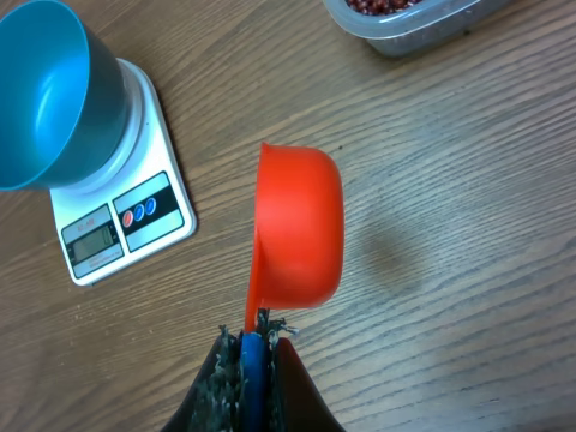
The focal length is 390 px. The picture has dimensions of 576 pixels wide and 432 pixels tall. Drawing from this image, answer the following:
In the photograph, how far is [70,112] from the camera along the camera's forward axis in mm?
376

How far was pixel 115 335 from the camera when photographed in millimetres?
371

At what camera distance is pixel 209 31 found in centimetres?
38.0

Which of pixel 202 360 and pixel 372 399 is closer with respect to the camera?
pixel 372 399

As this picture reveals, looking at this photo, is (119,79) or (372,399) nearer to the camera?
(372,399)

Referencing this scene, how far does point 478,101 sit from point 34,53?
0.398m

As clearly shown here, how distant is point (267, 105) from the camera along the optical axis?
0.345 meters

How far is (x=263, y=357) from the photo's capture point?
7.9cm

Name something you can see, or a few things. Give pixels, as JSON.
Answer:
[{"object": "orange-red plastic scoop", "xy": [298, 228]}]

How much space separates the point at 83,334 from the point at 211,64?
301 mm

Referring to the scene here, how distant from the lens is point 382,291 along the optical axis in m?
0.290

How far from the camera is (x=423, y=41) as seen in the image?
0.904 ft

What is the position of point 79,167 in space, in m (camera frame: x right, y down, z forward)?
(-0.176, -0.041, 0.319)

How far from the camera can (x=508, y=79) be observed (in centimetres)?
27.9

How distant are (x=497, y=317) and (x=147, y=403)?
0.299m

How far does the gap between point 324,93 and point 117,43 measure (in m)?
0.260

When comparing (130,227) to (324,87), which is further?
(130,227)

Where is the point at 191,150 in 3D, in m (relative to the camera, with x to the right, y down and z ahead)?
(-0.093, -0.063, 0.368)
